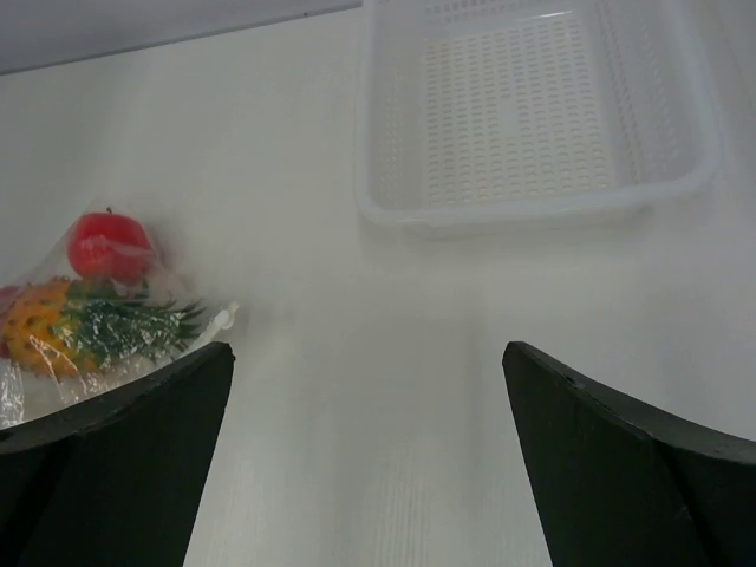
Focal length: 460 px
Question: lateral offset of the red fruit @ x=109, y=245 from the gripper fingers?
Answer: 0.274 meters to the left

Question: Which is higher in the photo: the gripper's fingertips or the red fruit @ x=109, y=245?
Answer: The red fruit @ x=109, y=245

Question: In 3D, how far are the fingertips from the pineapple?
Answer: 0.386 meters

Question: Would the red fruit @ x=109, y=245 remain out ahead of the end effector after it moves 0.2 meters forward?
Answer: Yes

